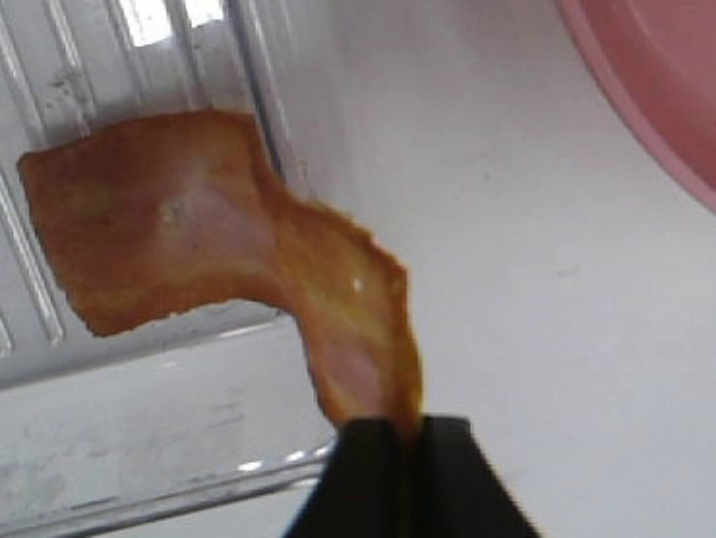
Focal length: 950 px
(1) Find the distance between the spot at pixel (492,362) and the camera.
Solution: about 217 mm
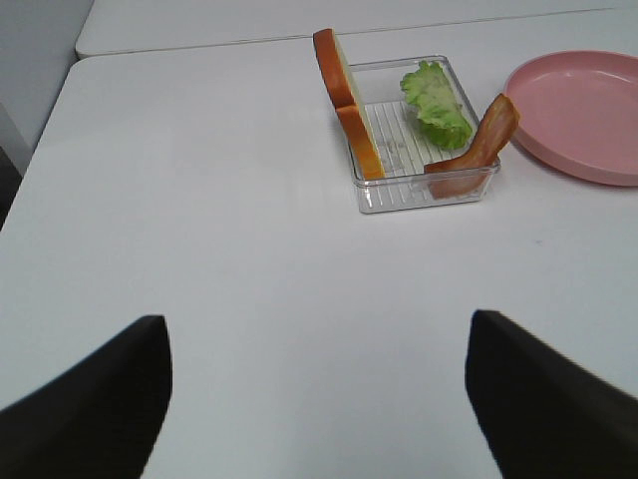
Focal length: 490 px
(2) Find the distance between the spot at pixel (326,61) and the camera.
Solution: about 432 mm
